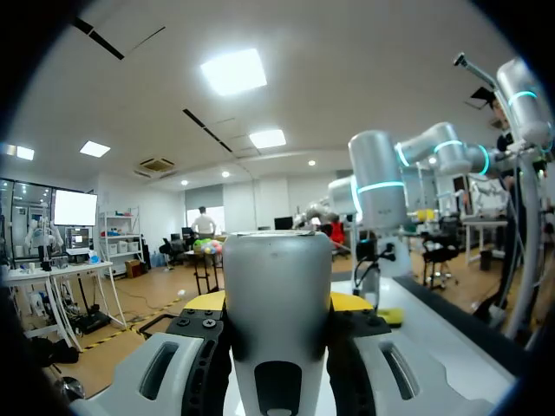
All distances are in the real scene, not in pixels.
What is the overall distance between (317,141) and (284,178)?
163.5 cm

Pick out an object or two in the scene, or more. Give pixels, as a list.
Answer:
- probe (277, 295)

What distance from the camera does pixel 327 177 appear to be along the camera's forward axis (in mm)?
4841

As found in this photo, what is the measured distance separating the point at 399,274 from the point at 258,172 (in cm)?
479.2

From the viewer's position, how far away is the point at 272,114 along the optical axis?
248.3 cm

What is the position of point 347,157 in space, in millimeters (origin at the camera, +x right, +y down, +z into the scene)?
(1644, -1437, 4264)

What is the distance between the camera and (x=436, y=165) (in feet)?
11.995

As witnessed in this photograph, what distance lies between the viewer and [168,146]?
278.5 cm

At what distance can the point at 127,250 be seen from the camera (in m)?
3.243

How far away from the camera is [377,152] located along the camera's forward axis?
0.293 m

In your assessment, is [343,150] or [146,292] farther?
[343,150]

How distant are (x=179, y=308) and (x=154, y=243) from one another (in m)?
3.343

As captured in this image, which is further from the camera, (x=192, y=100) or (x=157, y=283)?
(x=157, y=283)

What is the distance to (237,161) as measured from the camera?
13.296 ft

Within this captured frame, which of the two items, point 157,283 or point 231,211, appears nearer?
point 157,283

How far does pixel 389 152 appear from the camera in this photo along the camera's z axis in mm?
291

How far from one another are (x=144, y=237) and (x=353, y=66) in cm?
572.2

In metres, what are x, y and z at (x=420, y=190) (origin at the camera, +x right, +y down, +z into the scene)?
(4.112, -0.720, 4.309)
